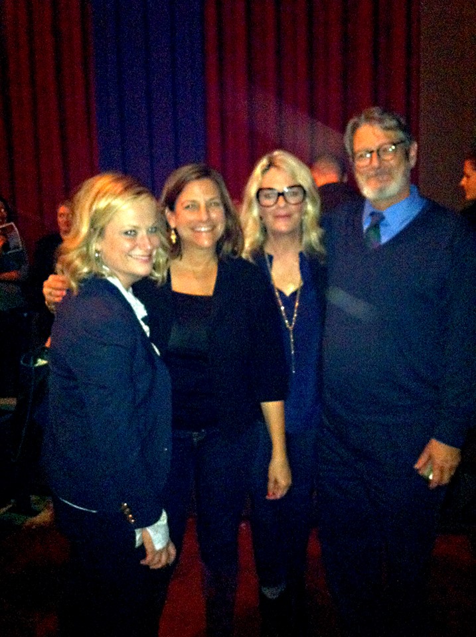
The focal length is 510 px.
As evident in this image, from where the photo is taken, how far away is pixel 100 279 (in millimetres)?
1251

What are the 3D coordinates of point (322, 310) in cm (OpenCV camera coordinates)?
(28, -3, 171)

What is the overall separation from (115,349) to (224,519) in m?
0.80

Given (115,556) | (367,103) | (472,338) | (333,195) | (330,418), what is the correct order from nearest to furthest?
1. (115,556)
2. (472,338)
3. (330,418)
4. (333,195)
5. (367,103)

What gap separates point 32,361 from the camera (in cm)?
243

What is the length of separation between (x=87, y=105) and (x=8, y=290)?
2.04 m

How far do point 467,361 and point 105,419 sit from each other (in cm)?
99

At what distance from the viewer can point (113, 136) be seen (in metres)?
4.70

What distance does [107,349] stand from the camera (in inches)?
43.4

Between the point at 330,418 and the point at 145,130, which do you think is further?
the point at 145,130

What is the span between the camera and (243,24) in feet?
14.5

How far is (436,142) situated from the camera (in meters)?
4.31

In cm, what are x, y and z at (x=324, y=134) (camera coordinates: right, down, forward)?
(76, -162, 448)

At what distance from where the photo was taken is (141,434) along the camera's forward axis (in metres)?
1.20

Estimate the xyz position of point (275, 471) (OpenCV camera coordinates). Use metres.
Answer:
(0.12, 0.50, 1.68)

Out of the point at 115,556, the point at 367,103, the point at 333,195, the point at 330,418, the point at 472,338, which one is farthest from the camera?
the point at 367,103

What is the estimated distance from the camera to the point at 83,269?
1269mm

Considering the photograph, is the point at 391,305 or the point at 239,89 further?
the point at 239,89

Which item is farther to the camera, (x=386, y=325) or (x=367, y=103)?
(x=367, y=103)

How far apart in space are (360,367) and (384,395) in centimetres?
11

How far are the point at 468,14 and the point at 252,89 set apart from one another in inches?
70.7

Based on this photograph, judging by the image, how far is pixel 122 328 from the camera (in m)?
1.14

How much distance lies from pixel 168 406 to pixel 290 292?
2.17 ft
